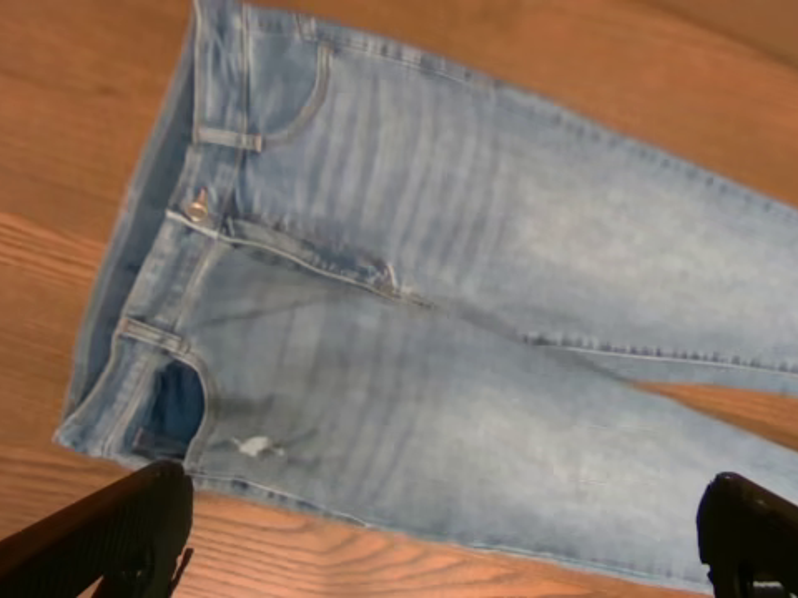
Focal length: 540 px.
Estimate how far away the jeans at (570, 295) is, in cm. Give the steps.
Physical size ≈ 38.1 cm
Edges: (507, 550), (611, 133)
Apparent size = sqrt((611 - 507)^2 + (550 - 133)^2) = 430 px
Depth = focal length * physical size / apparent size = 540 * 38.1 / 430 = 47.8 cm
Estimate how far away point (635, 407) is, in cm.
48.2
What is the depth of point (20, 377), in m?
0.400
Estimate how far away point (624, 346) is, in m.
0.486
